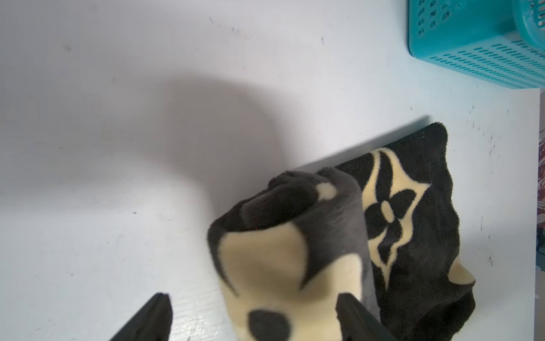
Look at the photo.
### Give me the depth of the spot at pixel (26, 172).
approximately 11.9 cm

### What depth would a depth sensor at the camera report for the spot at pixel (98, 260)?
approximately 13.5 cm

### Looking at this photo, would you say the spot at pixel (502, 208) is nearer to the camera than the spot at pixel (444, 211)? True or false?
false

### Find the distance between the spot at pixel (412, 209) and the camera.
approximately 26.6 cm

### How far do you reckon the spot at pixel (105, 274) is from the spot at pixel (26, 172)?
approximately 7.3 cm

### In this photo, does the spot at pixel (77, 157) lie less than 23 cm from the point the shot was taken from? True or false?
true

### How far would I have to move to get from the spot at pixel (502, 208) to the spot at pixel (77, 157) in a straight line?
approximately 57.7 cm

